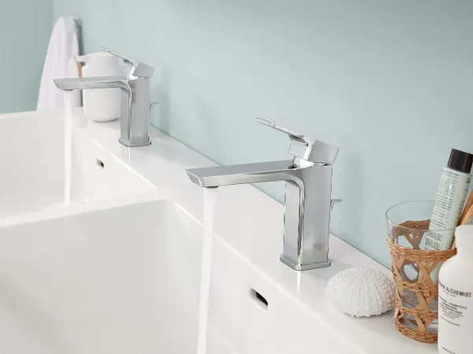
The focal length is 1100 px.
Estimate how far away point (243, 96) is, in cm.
146.9
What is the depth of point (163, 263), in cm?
141.1
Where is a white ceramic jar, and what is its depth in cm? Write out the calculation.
Pixel: (101, 97)
Endpoints: (100, 52), (103, 121)
Size in the image = √((103 - 100)² + (121 - 52)²) = 69 px
Real size ≈ 11.1 cm
Distance = focal length × real size / size in the image = 1100 × 11.1 / 69 = 177.0 cm
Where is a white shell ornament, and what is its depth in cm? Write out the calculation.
Pixel: (362, 292)
Endpoints: (327, 288), (395, 295)
Size in the image = √((395 - 327)² + (295 - 288)²) = 68 px
Real size ≈ 7.0 cm
Distance = focal length × real size / size in the image = 1100 × 7.0 / 68 = 113.2 cm
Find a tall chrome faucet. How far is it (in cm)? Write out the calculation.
Pixel: (297, 195)
Endpoints: (258, 118), (330, 263)
Size in the image = √((330 - 258)² + (263 - 118)²) = 162 px
Real size ≈ 18.0 cm
Distance = focal length × real size / size in the image = 1100 × 18.0 / 162 = 122.2 cm
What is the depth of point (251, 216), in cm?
137.6
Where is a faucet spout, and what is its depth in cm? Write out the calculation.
Pixel: (242, 174)
Endpoints: (189, 178), (293, 171)
Size in the image = √((293 - 189)² + (178 - 171)²) = 104 px
Real size ≈ 11.1 cm
Distance = focal length × real size / size in the image = 1100 × 11.1 / 104 = 117.4 cm
